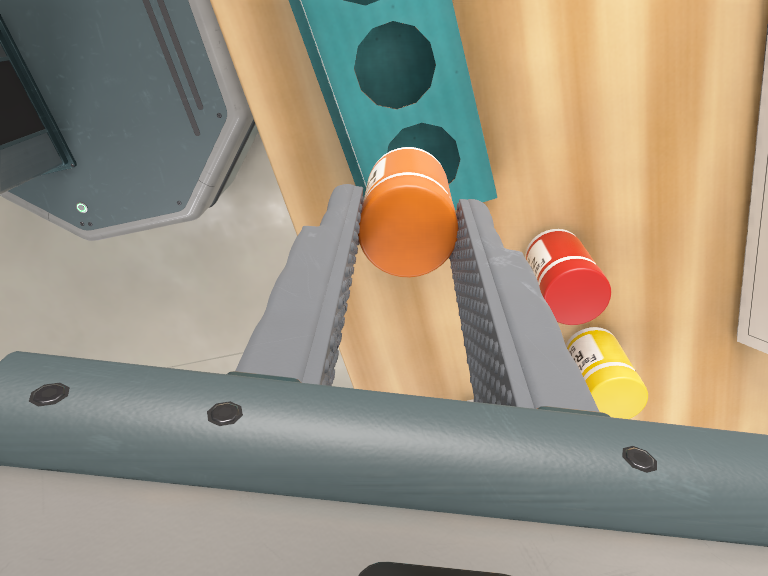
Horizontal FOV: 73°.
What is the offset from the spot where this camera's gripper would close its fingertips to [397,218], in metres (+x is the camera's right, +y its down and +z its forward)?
(-0.004, 0.001, -0.017)

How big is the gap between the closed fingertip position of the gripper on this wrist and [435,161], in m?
0.037

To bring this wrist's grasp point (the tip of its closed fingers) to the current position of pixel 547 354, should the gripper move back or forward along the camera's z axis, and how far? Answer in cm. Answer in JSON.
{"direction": "back", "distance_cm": 9.3}

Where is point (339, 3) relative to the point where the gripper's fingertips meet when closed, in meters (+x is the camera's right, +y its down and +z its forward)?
(-0.030, -0.106, 0.037)

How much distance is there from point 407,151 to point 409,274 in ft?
0.193

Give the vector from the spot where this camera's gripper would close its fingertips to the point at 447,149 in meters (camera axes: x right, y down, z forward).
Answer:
(0.028, -0.055, 0.103)

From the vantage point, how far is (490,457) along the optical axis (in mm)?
71

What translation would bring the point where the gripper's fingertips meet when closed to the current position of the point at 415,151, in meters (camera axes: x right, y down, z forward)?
(0.004, -0.032, 0.019)

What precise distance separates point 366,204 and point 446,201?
0.094 ft

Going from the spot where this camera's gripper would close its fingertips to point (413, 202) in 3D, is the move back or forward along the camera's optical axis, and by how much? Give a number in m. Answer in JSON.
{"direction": "back", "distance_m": 0.021}

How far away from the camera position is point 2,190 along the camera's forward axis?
781 mm

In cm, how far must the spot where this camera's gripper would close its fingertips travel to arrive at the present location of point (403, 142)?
11.8

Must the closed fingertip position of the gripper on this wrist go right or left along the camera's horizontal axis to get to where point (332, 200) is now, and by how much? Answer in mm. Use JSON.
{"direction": "left", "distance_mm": 27}

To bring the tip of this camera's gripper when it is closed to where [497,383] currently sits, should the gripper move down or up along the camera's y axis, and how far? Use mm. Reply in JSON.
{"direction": "down", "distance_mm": 47}

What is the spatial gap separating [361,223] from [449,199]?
1.32 inches

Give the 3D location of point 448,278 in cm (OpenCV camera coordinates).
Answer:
(4.4, -0.6, 35.3)

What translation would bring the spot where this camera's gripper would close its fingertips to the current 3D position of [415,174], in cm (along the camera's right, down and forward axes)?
(0.3, -1.6, -1.0)

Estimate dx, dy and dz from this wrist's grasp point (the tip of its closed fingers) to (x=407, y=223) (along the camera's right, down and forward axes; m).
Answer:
(-0.001, 0.003, -0.017)

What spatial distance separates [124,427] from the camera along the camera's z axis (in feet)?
0.224

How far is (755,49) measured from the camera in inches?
10.96
